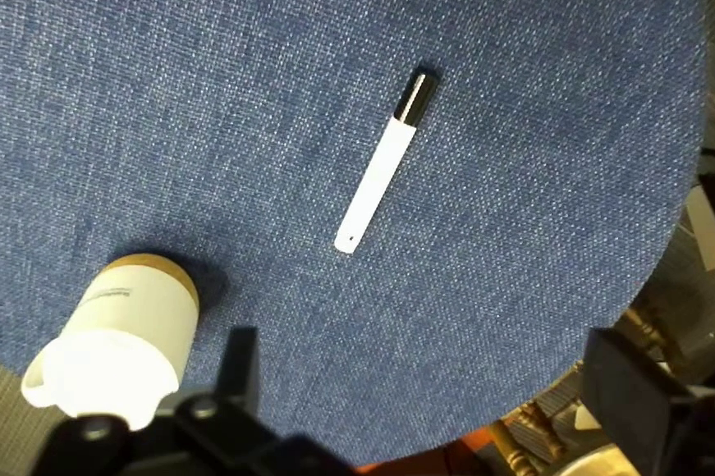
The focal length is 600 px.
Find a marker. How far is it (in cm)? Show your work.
Location: (404, 120)
Opposite edges: (339, 250), (429, 71)
Size in pixels = √((429 − 339)² + (250 − 71)²) = 200 px
True size ≈ 13.9 cm
Distance from the camera = focal length × true size ÷ size in pixels = 600 × 13.9 ÷ 200 = 41.7 cm
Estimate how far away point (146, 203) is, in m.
0.45
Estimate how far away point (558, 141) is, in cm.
42.0
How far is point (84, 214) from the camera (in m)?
0.45
